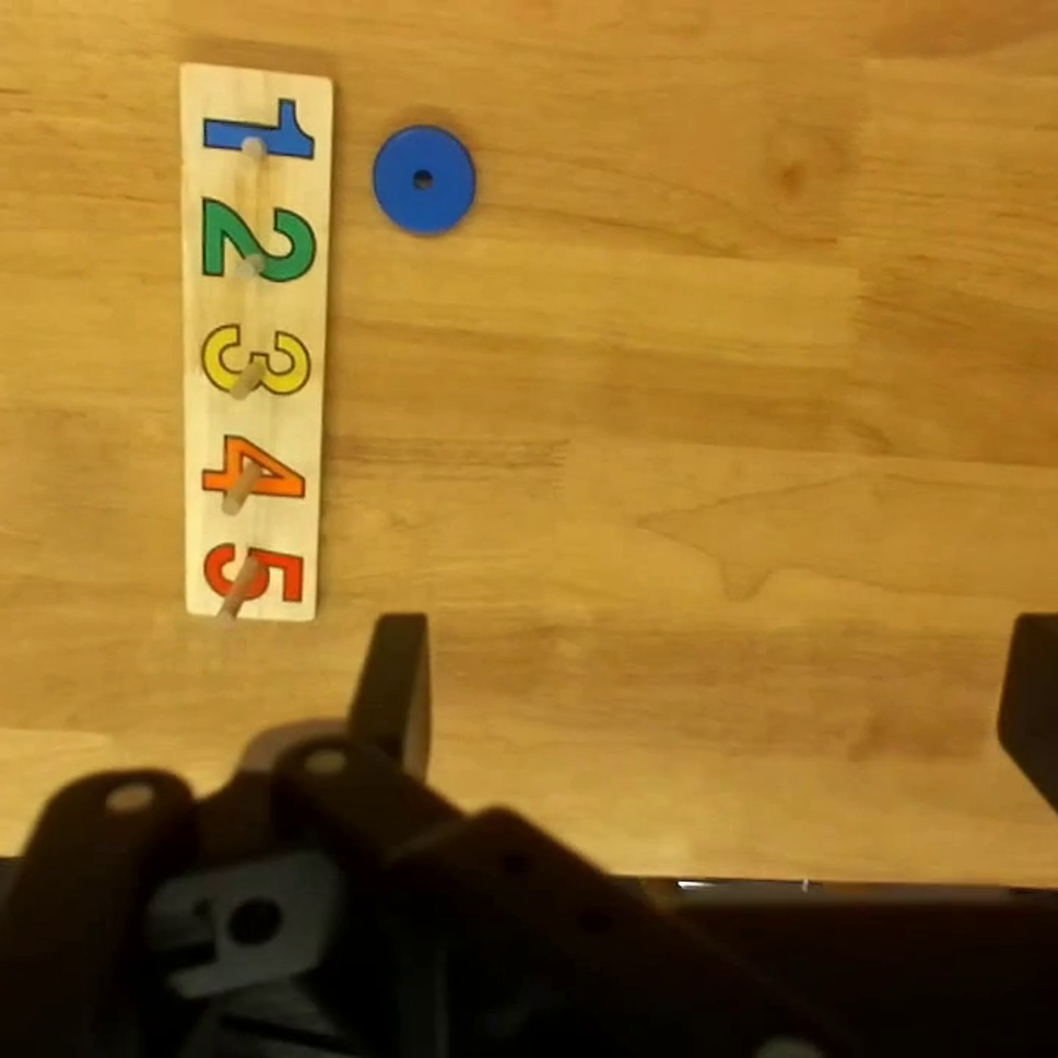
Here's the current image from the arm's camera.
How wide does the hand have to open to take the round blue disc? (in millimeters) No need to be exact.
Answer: 39
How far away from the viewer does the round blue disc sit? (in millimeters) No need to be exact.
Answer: 412
